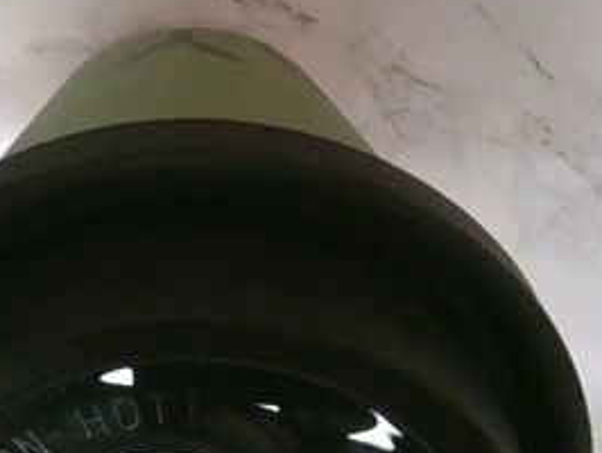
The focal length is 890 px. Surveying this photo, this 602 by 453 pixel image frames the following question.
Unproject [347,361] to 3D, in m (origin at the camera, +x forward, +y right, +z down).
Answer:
(0.080, 0.004, 0.012)

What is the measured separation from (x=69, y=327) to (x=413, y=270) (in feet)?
0.124

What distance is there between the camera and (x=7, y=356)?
0.251 ft

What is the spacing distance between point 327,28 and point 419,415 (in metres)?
0.123

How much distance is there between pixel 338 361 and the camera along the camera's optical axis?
0.261 feet

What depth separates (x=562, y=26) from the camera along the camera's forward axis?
0.651ft

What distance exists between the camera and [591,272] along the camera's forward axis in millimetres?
228

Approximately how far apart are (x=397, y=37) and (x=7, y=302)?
0.130m

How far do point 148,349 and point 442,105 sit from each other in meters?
0.138

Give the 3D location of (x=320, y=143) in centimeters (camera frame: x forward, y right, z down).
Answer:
(9.3, 0.2, -0.8)

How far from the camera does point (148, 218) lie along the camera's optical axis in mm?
89

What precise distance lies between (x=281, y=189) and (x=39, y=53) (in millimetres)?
112

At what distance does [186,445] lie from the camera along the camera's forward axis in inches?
3.21

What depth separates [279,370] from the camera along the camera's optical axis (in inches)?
3.12

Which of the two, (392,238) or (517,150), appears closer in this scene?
(392,238)

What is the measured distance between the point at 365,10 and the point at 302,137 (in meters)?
0.105

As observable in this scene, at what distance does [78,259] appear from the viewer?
0.278 ft

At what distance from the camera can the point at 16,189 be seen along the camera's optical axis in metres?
0.086

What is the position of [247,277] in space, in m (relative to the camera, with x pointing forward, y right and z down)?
(0.083, -0.005, 0.005)
